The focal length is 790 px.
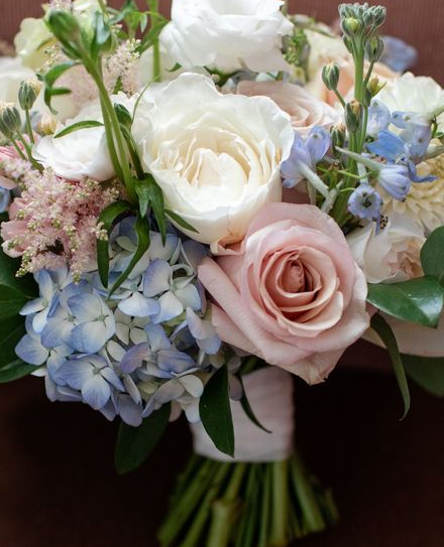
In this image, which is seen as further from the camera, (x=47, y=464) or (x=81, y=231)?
(x=47, y=464)

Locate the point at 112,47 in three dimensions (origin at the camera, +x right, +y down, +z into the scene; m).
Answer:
(-0.06, -0.13, 0.44)

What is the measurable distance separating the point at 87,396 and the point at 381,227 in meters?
0.23

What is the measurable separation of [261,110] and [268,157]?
0.10 ft

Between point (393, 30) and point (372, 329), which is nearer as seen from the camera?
point (372, 329)

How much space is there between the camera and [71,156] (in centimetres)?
50

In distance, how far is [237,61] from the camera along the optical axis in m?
0.57

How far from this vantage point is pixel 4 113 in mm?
522

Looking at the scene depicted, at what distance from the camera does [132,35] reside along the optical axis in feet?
1.85

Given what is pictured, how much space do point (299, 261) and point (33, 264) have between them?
0.56ft

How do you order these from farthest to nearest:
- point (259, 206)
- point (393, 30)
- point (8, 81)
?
point (393, 30), point (8, 81), point (259, 206)

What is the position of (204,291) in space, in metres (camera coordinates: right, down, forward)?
(-0.01, 0.01, 0.52)

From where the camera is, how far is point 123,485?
79cm

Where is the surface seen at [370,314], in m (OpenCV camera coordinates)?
(0.10, 0.03, 0.53)

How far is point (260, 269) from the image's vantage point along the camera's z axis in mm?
490

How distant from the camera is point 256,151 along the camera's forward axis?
0.52 meters

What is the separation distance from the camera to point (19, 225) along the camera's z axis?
532 millimetres

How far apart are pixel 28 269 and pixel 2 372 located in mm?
102

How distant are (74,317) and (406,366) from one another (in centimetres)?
29

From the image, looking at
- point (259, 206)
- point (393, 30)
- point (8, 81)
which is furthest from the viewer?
point (393, 30)

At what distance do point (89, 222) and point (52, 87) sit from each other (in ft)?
0.31

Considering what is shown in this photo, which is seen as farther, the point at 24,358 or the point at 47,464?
the point at 47,464

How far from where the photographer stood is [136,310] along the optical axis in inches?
19.7
